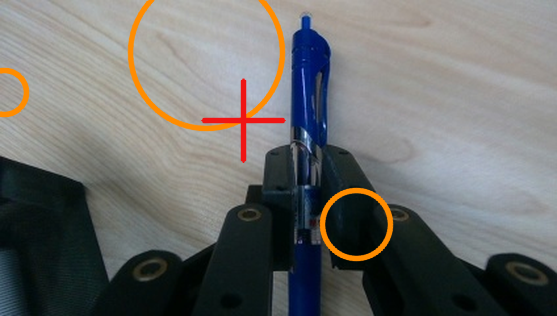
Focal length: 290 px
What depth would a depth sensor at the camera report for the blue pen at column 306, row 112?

3.9 inches.

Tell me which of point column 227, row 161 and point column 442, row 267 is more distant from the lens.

Point column 227, row 161.

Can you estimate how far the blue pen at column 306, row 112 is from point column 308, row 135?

0.3 inches.

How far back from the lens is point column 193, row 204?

4.9 inches.

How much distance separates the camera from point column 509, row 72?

4.9 inches.

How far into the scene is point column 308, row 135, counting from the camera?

3.8 inches.

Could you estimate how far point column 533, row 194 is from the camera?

4.4 inches.

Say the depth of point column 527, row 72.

4.9 inches.

